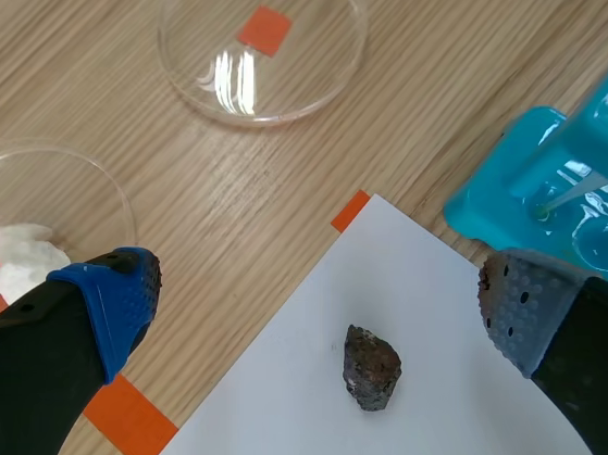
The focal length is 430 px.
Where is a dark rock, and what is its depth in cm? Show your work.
Location: (371, 367)
Edges: (369, 411), (373, 334)
Span in pixels = √((373 - 369)² + (411 - 334)²) = 77 px
Real span ≈ 2.7 cm
Depth = focal length × real span / span in pixels = 430 × 2.7 / 77 = 15.1 cm
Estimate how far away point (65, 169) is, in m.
0.184
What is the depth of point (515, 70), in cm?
18.1
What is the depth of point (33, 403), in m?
0.075
